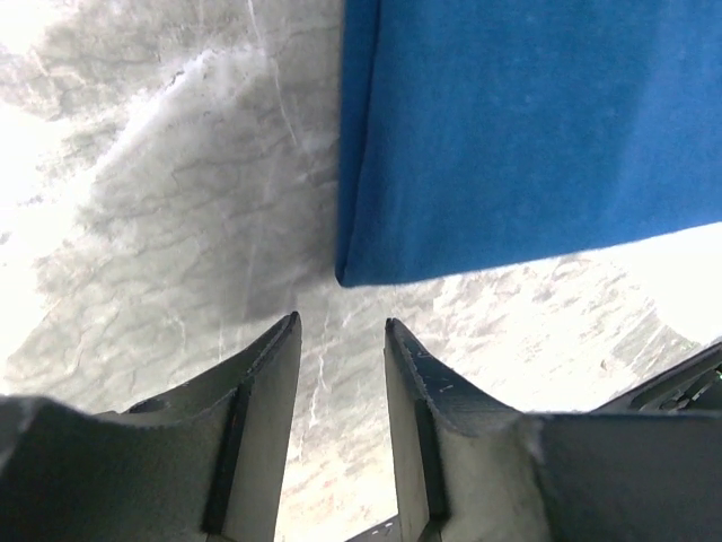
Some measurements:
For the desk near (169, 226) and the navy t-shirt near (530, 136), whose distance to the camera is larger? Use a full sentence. Of the desk near (169, 226) and the navy t-shirt near (530, 136), the one farther from the camera is the navy t-shirt.
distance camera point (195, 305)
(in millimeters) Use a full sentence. Point (195, 305) is at a depth of 140 mm.
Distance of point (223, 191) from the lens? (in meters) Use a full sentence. From the lens, point (223, 191) is about 0.122 m away.
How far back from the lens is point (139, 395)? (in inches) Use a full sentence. The camera sees point (139, 395) at a depth of 5.9 in.
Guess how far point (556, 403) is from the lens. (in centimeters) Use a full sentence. Point (556, 403) sits 32.3 cm from the camera.
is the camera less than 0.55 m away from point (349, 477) yes
